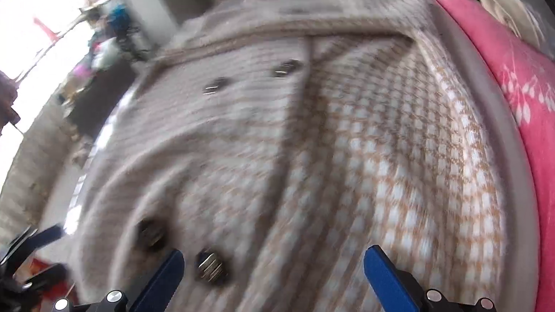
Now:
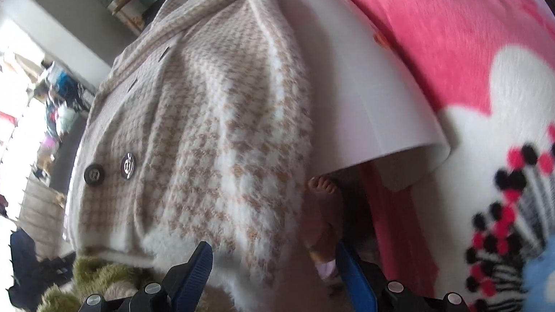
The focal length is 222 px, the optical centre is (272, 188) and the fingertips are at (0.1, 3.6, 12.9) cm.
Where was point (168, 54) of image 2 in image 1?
[298, 77]
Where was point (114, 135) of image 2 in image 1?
[191, 188]
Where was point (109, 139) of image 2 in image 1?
[182, 189]
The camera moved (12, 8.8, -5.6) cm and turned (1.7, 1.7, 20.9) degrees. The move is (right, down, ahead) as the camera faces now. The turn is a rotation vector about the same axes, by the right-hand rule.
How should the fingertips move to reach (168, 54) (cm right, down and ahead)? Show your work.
In image 1: (298, 77)
Lens distortion: too large to triangulate
Estimated depth ≈ 22.6 cm
Right of the camera ≈ -13.4 cm
Down from the camera ≈ -17.4 cm
From the fingertips = (right, down, depth) - fingertips = (-13.4, -17.4, 22.6) - (0.1, 3.6, 12.9) = (-13.5, -21.0, 9.7) cm
Between the fingers? no
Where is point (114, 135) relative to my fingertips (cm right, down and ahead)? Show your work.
In image 1: (191, 188)
Lens distortion: too large to triangulate
Estimated depth ≈ 21.0 cm
Right of the camera ≈ -18.8 cm
Down from the camera ≈ -6.3 cm
From the fingertips = (right, down, depth) - fingertips = (-18.8, -6.3, 21.0) - (0.1, 3.6, 12.9) = (-18.9, -9.9, 8.1) cm
Between the fingers? no
